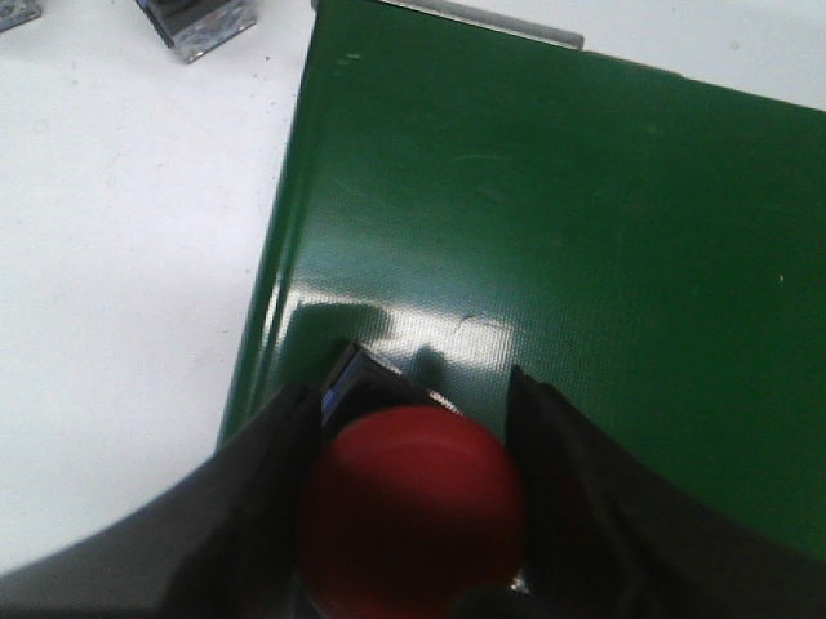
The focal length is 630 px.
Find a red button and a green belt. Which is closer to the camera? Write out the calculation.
Red button: at (414, 517), depth: about 10.1 cm
Green belt: at (580, 232), depth: about 18.7 cm
Comparison: 10.1 < 18.7
Closer: red button
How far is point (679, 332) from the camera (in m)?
0.188
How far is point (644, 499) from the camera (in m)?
0.080
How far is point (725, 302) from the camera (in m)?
0.190
